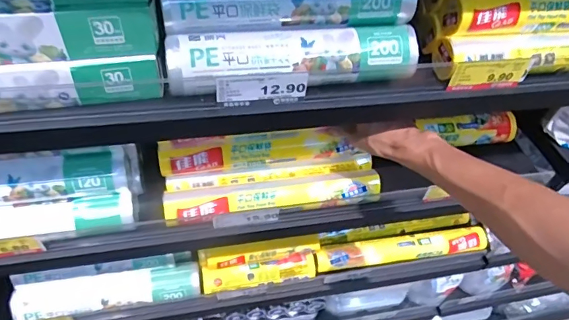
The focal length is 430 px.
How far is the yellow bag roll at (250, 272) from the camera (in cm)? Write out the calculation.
Edges: (201, 282), (315, 262)
True span: about 20.9 cm
Span in the image = sqrt((315 - 201)^2 + (282 - 262)^2) = 116 px
Distance from the camera = focal length * true span / span in the image = 430 * 20.9 / 116 = 77.5 cm
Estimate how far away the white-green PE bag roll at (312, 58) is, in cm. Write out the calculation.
Edges: (167, 66), (418, 51)
True span: about 25.3 cm
Span in the image = sqrt((418 - 167)^2 + (66 - 51)^2) = 251 px
Distance from the camera = focal length * true span / span in the image = 430 * 25.3 / 251 = 43.3 cm
